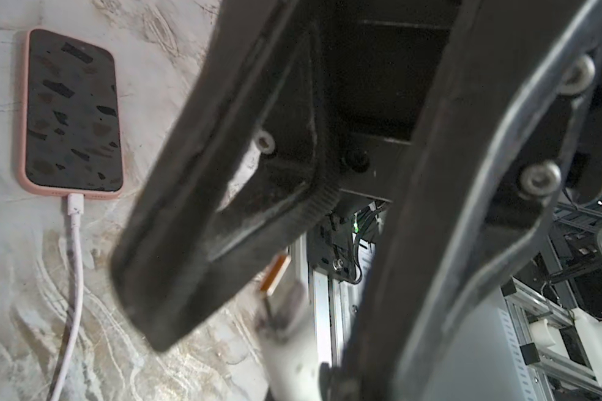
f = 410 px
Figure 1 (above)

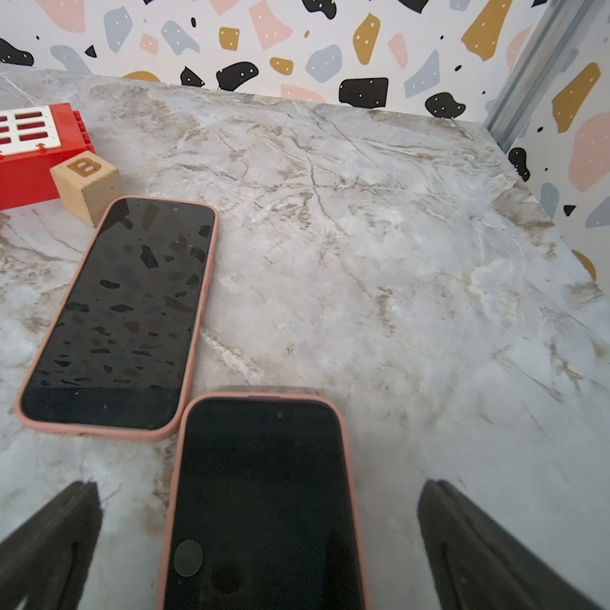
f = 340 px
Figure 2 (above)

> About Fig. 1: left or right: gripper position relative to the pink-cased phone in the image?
right
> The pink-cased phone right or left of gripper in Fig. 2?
left
